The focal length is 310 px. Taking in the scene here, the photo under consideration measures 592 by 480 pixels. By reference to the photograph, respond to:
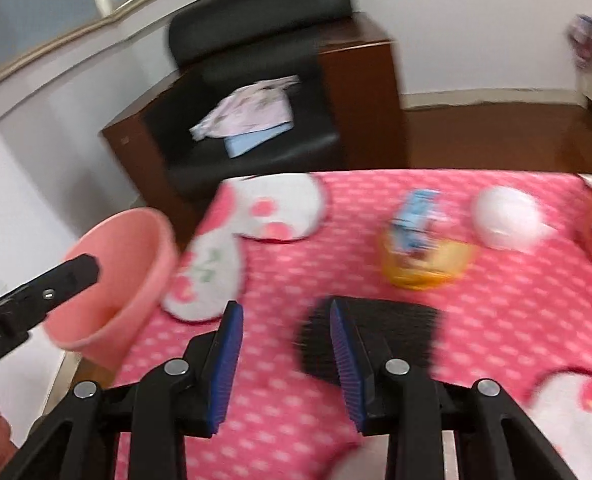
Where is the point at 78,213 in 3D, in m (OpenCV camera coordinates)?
(-0.906, -0.103, 1.075)

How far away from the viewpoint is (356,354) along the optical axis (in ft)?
0.28

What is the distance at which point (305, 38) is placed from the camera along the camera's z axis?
39.09 inches

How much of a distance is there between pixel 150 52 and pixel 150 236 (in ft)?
4.69

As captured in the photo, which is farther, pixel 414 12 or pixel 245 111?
pixel 414 12

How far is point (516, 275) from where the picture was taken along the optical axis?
21.4 centimetres

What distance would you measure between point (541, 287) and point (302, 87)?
1003mm

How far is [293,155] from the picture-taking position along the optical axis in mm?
769

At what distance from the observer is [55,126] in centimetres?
92.7

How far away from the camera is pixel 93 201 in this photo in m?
1.16

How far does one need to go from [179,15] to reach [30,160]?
2.878ft

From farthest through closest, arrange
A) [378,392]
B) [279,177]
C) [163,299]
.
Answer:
1. [279,177]
2. [163,299]
3. [378,392]

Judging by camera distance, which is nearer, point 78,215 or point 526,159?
point 526,159

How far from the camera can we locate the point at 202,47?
3.517 feet

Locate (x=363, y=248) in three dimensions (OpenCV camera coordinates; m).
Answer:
(0.063, 0.008, 0.285)

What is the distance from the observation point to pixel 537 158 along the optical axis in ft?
3.10

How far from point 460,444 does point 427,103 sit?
1594 millimetres

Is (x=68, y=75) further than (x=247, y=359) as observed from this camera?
Yes

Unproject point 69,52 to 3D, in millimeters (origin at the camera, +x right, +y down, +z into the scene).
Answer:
(-969, -800, 898)

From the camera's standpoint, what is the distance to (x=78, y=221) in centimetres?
107.5

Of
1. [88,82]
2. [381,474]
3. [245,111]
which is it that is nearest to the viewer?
[381,474]

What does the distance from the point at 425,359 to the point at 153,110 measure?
970mm

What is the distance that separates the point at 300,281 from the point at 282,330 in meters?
0.05
